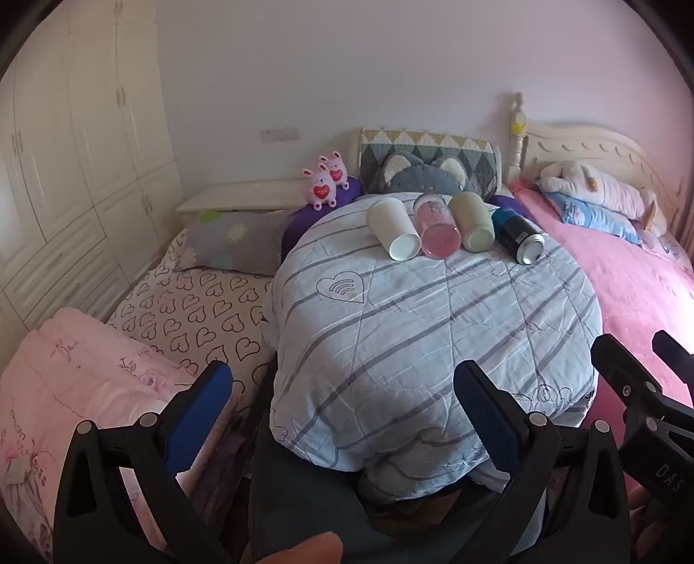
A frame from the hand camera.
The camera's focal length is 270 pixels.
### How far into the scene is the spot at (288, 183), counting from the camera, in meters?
About 1.515m.

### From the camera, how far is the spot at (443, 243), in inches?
15.6in.

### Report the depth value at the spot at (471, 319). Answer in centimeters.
Close to 30.5cm.

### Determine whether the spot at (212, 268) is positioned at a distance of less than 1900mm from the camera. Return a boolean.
true

